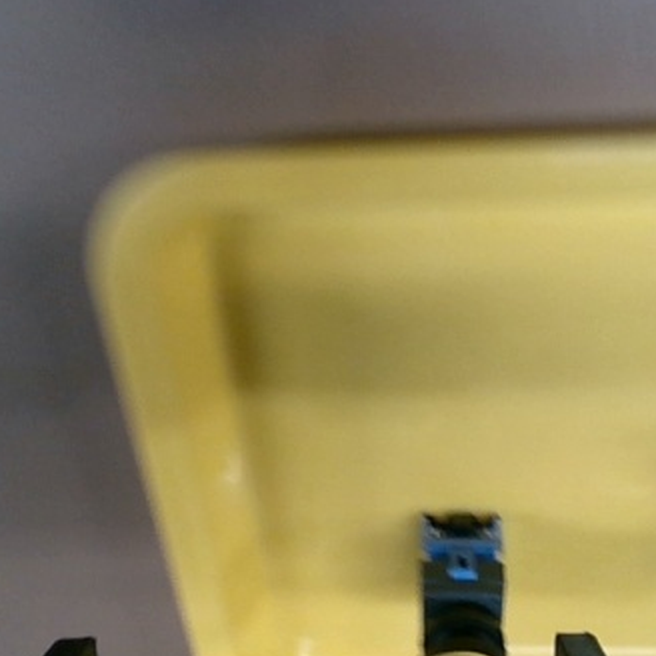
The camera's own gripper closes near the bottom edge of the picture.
Operator: Relative to my fingertips, how far to the side is the yellow tray @ <533, 343>? Use m. Round it.
Robot: 0.06 metres to the right
Operator: how far is the yellow tray @ <533, 343> off the gripper line vertically in the hand cam
Use m. Round it.
Robot: 0.06 metres up
Operator: Along the direction of approach, how far does the yellow tray @ <533, 343> lie ahead of the tips? Use m. Round it.
Robot: 0.09 metres
